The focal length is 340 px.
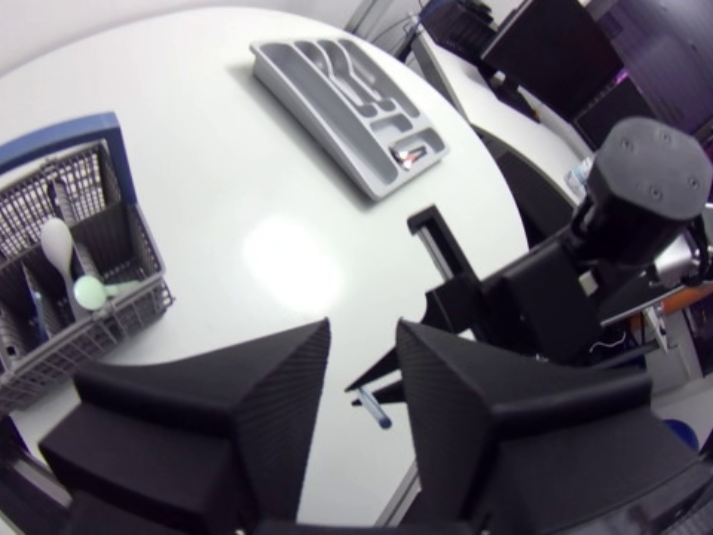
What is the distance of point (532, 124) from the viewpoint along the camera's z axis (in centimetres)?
122.5

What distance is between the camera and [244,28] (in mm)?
566

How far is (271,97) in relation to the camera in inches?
20.19

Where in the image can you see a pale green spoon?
[89, 292]

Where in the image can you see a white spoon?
[55, 244]

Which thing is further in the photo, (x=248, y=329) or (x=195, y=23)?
(x=195, y=23)

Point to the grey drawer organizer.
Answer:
(346, 97)

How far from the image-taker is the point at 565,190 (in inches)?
41.58

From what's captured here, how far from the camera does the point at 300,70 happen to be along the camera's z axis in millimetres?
532

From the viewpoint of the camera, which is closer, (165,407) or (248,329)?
(165,407)

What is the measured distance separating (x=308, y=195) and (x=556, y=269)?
0.392 meters

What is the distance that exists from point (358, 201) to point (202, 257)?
25.0 cm

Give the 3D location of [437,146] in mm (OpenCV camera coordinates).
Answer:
(170, -253, 660)

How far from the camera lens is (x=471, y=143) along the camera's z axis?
2.596ft

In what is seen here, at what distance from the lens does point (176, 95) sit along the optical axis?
41.8 cm

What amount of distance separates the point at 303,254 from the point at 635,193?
0.369m

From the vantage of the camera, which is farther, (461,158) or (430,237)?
(461,158)

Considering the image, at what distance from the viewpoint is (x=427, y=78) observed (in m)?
1.141

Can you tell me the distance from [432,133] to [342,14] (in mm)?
793

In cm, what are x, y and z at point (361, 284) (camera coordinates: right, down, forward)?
(0.7, 2.3, 44.4)
